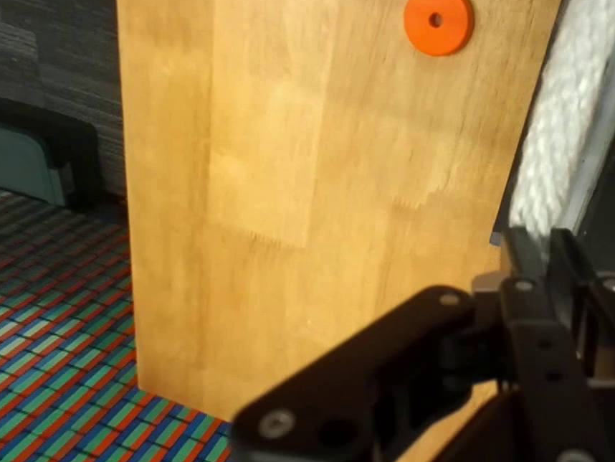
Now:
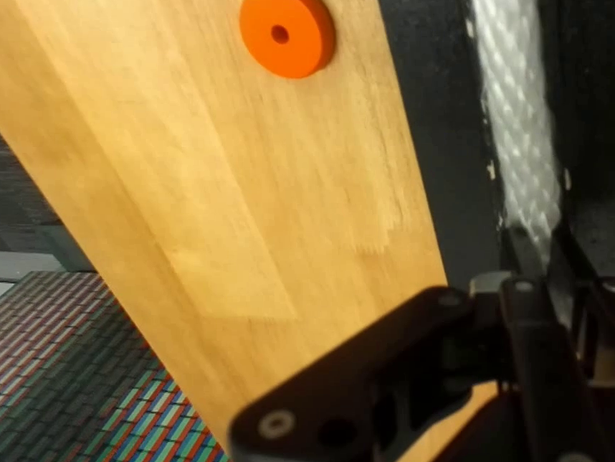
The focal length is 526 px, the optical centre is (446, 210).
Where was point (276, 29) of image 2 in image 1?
[435, 15]
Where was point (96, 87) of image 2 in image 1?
out of view
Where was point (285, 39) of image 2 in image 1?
[438, 25]
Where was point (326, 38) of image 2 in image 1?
[465, 36]
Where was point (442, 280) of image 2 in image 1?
[451, 246]
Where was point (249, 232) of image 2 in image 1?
[306, 159]
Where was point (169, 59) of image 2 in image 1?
[325, 3]
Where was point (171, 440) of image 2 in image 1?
[6, 372]
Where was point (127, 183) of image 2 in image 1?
[216, 83]
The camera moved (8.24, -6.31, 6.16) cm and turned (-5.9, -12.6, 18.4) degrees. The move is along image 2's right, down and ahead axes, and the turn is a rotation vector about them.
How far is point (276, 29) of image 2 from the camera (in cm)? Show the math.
Match in image 1: (435, 15)
Lens distortion: small
With the camera's turn undone = (435, 15) rotated by (5.9, 12.6, -18.4) degrees = (478, -55)
Disparity in x = 478 - 276 = 202 px
Pixels from centre = 478 - 446 = 32 px
Depth = (focal length · move right - pixels from centre · move ahead) / disparity = (526 · 8.24 - 32 · 6.16) / 202 = (4334.24 - 197.12) / 202 = 4137.12 / 202 = 20.5 cm
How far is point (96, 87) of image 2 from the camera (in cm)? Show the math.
Match in image 1: out of view, so can't triangulate
Depth ≈ 25.8 cm
